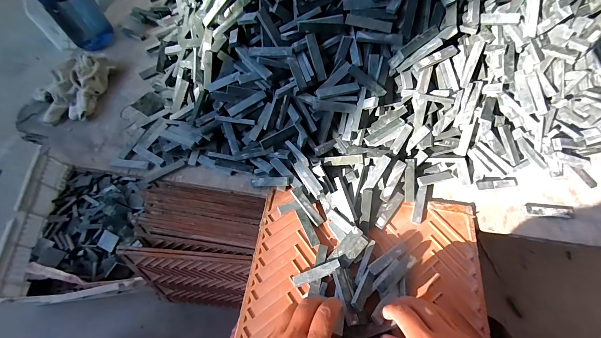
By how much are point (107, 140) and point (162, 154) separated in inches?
3.60

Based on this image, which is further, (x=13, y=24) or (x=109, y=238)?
(x=13, y=24)

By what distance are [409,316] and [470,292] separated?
12.8cm

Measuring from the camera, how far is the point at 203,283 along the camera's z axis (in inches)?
25.24

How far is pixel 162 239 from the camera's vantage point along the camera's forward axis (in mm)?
561

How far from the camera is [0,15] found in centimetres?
125.4

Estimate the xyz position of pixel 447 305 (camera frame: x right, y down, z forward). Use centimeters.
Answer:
(17.8, 16.5, 34.3)

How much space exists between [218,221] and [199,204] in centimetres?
5.4

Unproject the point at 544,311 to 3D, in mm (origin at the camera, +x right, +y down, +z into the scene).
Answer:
(593, 345, 686)

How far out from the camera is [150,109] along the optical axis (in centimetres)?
47.6

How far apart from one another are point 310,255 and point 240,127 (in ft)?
0.717

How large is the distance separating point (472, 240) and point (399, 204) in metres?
0.104

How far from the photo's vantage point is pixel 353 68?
0.380 m

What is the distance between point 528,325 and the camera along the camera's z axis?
0.683 metres

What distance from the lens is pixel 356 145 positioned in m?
0.418

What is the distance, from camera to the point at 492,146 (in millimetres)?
418

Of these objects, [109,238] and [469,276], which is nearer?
[469,276]

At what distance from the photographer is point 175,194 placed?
1.933ft

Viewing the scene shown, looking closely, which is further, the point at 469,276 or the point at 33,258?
the point at 33,258

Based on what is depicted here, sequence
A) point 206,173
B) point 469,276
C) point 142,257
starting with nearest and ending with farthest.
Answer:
point 469,276
point 206,173
point 142,257

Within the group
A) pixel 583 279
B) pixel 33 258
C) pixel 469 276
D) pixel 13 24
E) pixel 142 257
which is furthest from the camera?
pixel 13 24

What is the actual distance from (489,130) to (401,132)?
130mm

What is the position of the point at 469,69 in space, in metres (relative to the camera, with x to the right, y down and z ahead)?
(0.224, -0.131, 0.374)
